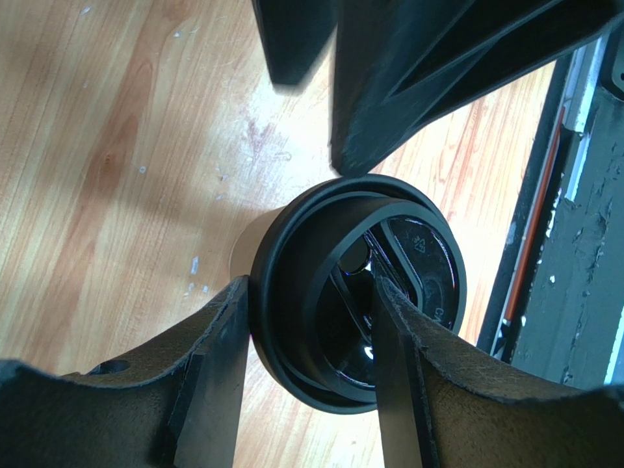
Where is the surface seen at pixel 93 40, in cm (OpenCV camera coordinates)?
(-10.1, -8.9, 19.4)

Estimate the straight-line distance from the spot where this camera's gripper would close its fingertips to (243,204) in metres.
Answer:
0.09

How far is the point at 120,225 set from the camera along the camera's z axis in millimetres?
203

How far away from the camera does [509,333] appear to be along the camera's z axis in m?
0.33

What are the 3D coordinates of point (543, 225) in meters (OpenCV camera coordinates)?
(0.183, -0.007, 0.333)

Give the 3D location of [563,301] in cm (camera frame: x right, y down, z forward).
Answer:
(20.5, 5.5, 34.1)

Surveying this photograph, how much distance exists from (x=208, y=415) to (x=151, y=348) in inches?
0.69

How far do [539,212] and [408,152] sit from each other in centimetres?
13.8

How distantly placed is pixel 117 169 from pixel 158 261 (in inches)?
1.90

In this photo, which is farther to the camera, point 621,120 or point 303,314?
point 621,120

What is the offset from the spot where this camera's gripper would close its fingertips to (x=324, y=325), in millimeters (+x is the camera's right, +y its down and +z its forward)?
(5, 9, -14)

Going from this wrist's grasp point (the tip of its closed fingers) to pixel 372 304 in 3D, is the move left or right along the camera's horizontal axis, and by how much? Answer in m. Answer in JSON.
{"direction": "right", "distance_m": 0.020}

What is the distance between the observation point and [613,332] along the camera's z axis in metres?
0.37

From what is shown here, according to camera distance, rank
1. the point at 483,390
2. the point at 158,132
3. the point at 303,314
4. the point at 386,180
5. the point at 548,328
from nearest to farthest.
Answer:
the point at 483,390
the point at 303,314
the point at 386,180
the point at 158,132
the point at 548,328

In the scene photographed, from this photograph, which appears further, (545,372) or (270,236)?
(545,372)

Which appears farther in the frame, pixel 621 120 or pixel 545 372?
pixel 621 120

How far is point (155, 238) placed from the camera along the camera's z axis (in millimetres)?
210

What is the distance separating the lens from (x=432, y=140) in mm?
280

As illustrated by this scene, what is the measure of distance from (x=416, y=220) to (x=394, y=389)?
66mm

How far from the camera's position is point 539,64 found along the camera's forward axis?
3.95 inches

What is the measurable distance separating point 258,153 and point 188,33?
6.8cm

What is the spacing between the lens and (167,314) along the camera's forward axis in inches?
8.43

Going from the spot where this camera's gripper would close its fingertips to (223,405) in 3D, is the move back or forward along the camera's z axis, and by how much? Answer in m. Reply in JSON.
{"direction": "back", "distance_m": 0.052}

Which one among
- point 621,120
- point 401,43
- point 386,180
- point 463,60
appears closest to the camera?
point 401,43

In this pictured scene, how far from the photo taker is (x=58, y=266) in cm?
19.3

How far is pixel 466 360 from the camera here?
0.257 feet

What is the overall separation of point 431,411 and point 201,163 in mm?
179
